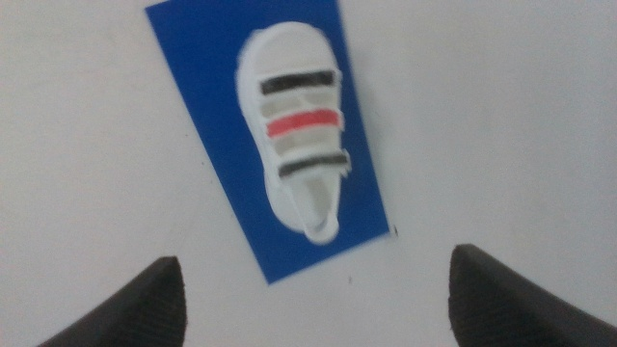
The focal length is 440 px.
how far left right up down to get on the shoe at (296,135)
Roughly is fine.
left 1 cm, up 1 cm
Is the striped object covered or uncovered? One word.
Uncovered
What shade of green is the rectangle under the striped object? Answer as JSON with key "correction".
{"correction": "The rectangle is blue, not green."}
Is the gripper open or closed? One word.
Open
